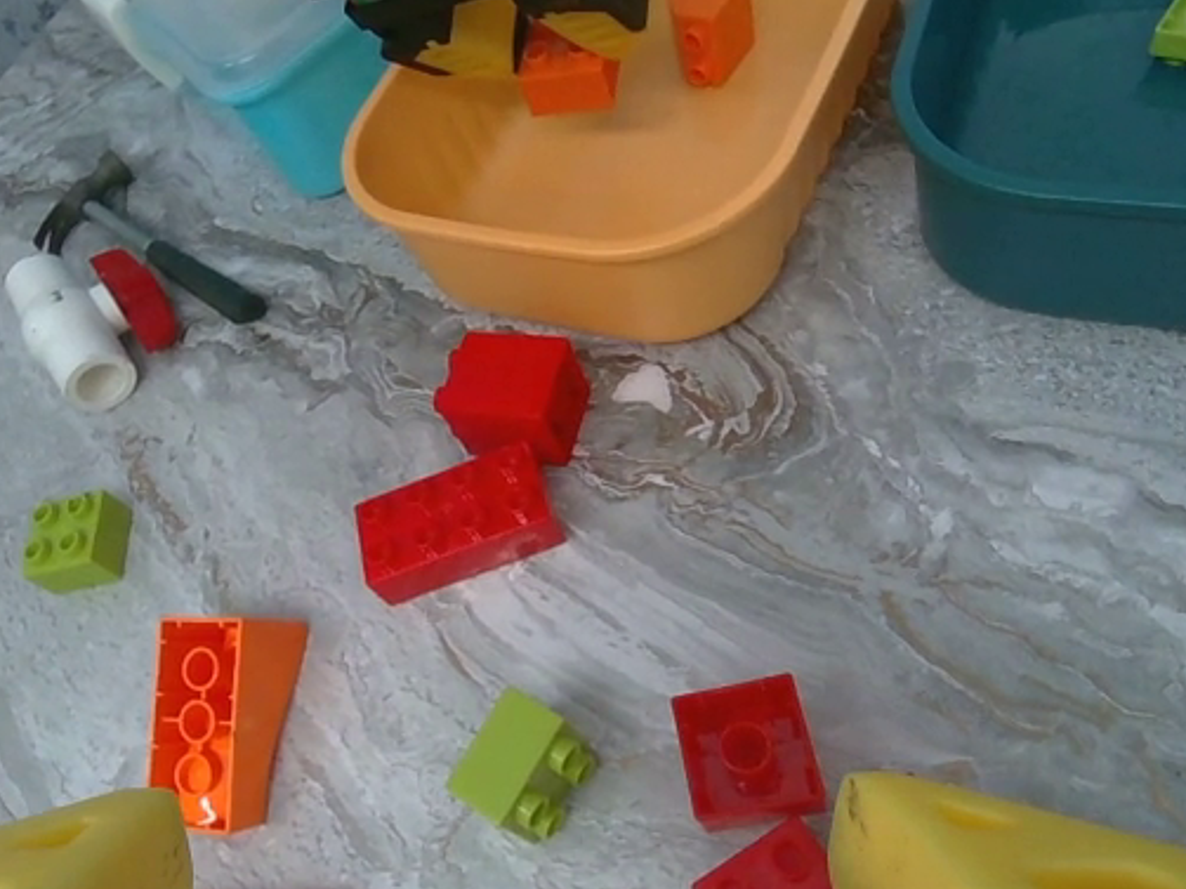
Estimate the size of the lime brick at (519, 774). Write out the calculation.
Actual size ≈ 3.2 cm
Endpoints: (490, 822), (558, 714)
Apparent size = √((558 − 490)² + (822 − 714)²) = 128 px
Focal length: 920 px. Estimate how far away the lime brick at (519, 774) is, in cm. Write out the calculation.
Depth = focal length × actual size / apparent size = 920 × 3.2 / 128 = 23.0 cm
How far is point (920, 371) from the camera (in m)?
0.288
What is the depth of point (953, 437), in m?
0.274
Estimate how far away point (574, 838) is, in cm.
25.4
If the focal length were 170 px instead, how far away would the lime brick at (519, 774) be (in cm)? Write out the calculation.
Depth = focal length × actual size / apparent size = 170 × 3.2 / 128 = 4.2 cm
